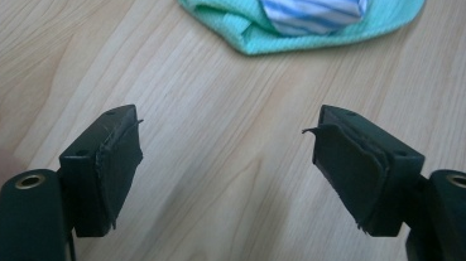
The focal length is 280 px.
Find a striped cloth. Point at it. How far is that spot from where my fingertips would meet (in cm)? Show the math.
Where the fingertips would meet: at (232, 132), depth: about 11.2 cm
Striped cloth: at (313, 4), depth: about 14.8 cm
Ahead = object depth - fingertip depth = 14.8 - 11.2 = 3.6 cm
Right of the fingertips: about 4.7 cm
Down from the fingertips: about -6.9 cm
Straight-line distance = sqrt(ahead^2 + right^2 + down^2) = sqrt(3.6^2 + 4.7^2 + (-6.9)^2) = 9.1 cm
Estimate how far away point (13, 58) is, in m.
0.161
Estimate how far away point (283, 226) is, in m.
0.118
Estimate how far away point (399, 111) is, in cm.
14.2
